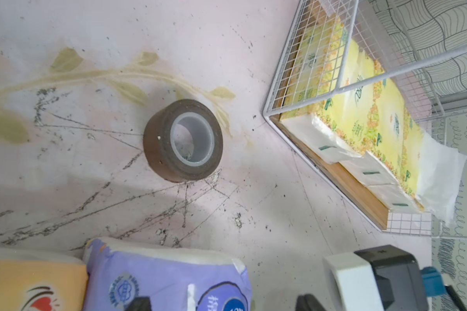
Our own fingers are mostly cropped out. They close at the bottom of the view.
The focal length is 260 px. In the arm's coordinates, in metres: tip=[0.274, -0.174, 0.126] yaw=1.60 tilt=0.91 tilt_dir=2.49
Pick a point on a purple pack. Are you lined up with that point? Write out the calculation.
Purple pack: pixel (196, 286)
Where the gripper would land if lowered vertically: (158, 281)
Gap right in the image: about 0.021 m
Gap up in the image: about -0.005 m
Image right, in the arm's axes = (cos(yaw), sin(yaw)) = (cos(1.60), sin(1.60)) = (-0.029, 1.000)
Image up, in the arm's axes = (-sin(yaw), cos(yaw)) = (-1.000, -0.029)
Move = gap right * image right + gap up * image up = 0.021 * (-0.029, 1.000) + (-0.005) * (-1.000, -0.029) = (0.004, 0.021) m
New position = tip + move = (0.274, -0.174) + (0.004, 0.021) = (0.278, -0.153) m
Distance to move = sqrt(0.004^2 + 0.021^2) = 0.021 m
Lined up (within 0.02 m)? 0.021 >= 0.02, so no
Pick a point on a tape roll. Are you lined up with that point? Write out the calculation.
Tape roll: pixel (183, 136)
Where the gripper would land if lowered vertically: (158, 281)
Gap right in the image: about 0.032 m
Gap up in the image: about 0.087 m
Image right, in the arm's axes = (cos(yaw), sin(yaw)) = (cos(1.60), sin(1.60)) = (-0.029, 1.000)
Image up, in the arm's axes = (-sin(yaw), cos(yaw)) = (-1.000, -0.029)
Move = gap right * image right + gap up * image up = 0.032 * (-0.029, 1.000) + 0.087 * (-1.000, -0.029) = (-0.088, 0.029) m
New position = tip + move = (0.274, -0.174) + (-0.088, 0.029) = (0.186, -0.145) m
Distance to move = sqrt((-0.088)^2 + 0.029^2) = 0.093 m
Lined up (within 0.02 m)? 0.093 >= 0.02, so no
